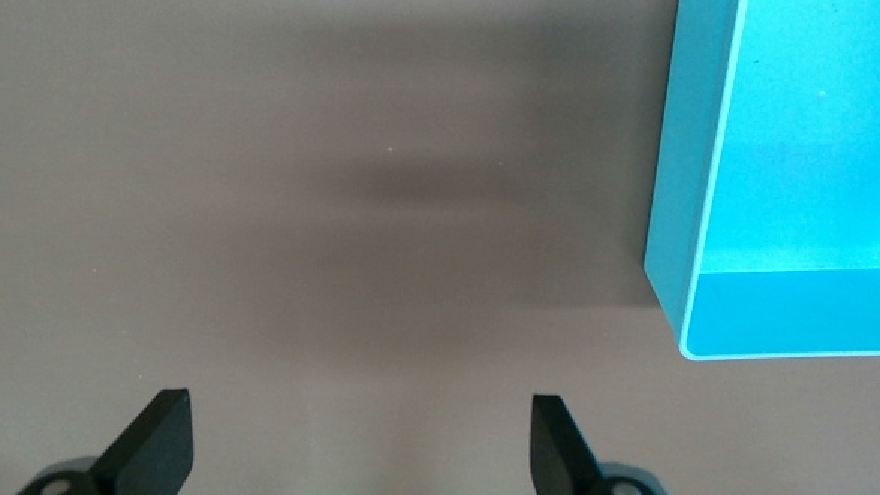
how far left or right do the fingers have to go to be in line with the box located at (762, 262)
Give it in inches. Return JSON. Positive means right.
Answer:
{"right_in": 12.4}
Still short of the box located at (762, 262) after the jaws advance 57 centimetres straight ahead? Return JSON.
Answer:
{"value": false}
